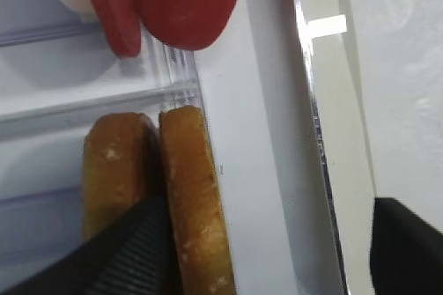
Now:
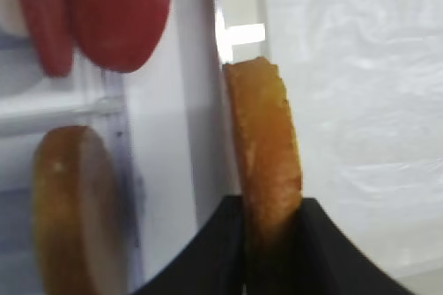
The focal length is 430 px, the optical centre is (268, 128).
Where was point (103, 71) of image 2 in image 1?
[175, 54]
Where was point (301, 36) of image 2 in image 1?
[389, 1]
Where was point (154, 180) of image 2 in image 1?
[233, 170]
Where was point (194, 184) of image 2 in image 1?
[276, 174]
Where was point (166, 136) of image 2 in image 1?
[243, 121]
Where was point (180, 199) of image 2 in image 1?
[262, 192]
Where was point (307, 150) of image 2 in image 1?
[404, 131]
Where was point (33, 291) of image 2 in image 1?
hidden
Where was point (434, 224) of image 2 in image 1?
out of view
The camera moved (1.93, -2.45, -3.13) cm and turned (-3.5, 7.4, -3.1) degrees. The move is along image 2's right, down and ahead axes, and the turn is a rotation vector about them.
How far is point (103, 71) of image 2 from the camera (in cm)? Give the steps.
Same point in image 1: (175, 54)
Lens distortion: small
With the camera's turn undone = (175, 54) rotated by (3.5, -7.4, 3.1) degrees = (118, 17)
Parallax in y = 17 - 71 = -54 px
Pixels from centre = 17 - 128 = -111 px
Depth = (focal length * move down - pixels from centre * move ahead) / parallax = (430 * (-2.45) - (-111) * (-3.13)) / (-54) = (-1053.5 - 347.43) / (-54) = -1400.93 / (-54) = 25.9 cm
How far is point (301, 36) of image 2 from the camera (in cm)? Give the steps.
Same point in image 1: (389, 1)
Lens distortion: small
With the camera's turn undone = (389, 1) rotated by (3.5, -7.4, 3.1) degrees = (340, -19)
Parallax in y = -19 - 36 = -55 px
Pixels from centre = -19 - 128 = -147 px
Depth = (focal length * move down - pixels from centre * move ahead) / parallax = (430 * (-2.45) - (-147) * (-3.13)) / (-55) = (-1053.5 - 460.11) / (-55) = -1513.61 / (-55) = 27.5 cm
